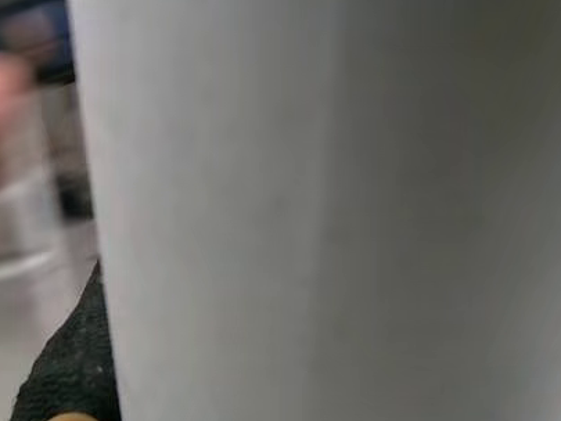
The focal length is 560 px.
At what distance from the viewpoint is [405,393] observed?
2.28 inches

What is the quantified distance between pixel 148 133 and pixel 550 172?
0.035m

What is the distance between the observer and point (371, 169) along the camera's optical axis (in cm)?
4.7

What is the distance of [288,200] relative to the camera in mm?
49

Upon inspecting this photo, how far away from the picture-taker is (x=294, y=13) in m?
0.043

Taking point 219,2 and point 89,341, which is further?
point 89,341

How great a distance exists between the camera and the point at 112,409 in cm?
6.6

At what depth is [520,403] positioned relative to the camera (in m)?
0.062

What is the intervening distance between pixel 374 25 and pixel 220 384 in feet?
0.125

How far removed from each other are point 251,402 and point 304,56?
0.116ft

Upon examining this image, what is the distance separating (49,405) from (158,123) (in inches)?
1.42

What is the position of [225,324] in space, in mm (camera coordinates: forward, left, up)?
(56, 6, -11)

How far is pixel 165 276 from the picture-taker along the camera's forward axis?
56 mm

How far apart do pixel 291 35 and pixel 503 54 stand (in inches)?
0.63

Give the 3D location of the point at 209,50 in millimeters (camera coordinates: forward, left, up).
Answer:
(45, 6, 13)

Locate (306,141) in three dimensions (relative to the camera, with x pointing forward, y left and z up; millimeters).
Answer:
(47, -2, 6)

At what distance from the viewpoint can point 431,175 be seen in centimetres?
4.7

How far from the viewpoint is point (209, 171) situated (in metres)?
0.050

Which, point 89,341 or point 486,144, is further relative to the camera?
point 89,341
